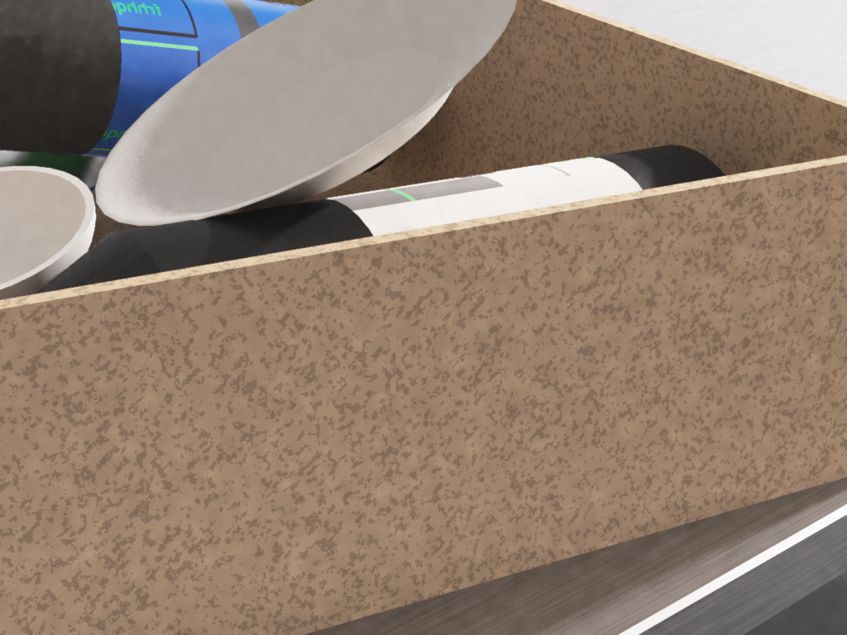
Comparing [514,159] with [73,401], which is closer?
[73,401]

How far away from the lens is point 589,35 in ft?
2.634

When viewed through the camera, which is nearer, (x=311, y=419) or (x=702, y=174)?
(x=311, y=419)

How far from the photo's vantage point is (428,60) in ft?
2.299

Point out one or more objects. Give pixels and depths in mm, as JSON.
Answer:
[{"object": "plate", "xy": [296, 107], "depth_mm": 722}]

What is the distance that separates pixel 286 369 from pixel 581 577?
0.134 m

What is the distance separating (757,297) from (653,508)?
78 mm

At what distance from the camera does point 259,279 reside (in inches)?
20.03

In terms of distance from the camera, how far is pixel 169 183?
70.1 cm

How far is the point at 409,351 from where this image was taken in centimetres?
54.5

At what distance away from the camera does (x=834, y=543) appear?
2.131 feet

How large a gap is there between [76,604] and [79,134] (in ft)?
1.075

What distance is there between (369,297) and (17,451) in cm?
10.8

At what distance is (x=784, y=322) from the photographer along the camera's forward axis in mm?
627

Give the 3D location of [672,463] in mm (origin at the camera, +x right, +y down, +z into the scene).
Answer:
(82, 48, 621)

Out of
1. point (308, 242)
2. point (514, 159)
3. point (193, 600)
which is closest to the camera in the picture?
point (193, 600)

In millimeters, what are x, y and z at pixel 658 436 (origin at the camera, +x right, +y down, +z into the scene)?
(77, 39, 613)

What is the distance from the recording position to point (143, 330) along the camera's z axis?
0.495 meters
